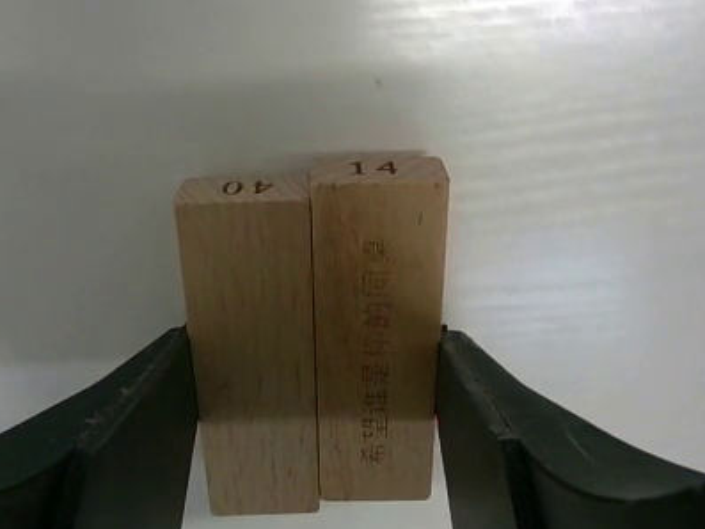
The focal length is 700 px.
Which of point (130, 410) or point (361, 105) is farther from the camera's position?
point (361, 105)

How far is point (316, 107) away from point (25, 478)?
86 millimetres

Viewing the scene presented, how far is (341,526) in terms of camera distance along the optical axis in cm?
17.5

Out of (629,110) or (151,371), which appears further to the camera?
(629,110)

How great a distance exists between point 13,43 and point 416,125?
7.6 cm

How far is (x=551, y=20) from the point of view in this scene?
0.427ft

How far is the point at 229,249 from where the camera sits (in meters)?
0.128

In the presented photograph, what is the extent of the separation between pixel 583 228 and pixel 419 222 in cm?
4.2

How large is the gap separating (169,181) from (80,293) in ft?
0.104

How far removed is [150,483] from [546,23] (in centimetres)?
10.7

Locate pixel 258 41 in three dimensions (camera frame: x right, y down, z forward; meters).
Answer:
(-0.017, -0.041, 0.128)

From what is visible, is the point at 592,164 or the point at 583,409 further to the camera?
the point at 583,409

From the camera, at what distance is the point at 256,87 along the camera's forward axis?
0.132 meters

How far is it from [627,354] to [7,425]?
0.469 ft

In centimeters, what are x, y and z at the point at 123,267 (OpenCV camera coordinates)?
(-4.8, 0.1, 14.4)

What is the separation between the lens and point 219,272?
129 mm

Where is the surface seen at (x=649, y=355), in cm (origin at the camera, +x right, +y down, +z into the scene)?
(6.9, 2.1, 16.1)

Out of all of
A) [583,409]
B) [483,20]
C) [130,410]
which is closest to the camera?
[130,410]

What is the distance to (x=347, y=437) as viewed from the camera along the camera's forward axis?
146mm

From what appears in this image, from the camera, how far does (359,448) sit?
0.147 metres

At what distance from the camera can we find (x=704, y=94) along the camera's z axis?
0.138 meters

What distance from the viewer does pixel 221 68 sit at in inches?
5.10

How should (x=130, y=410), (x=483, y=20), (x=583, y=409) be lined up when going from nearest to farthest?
(x=130, y=410), (x=483, y=20), (x=583, y=409)
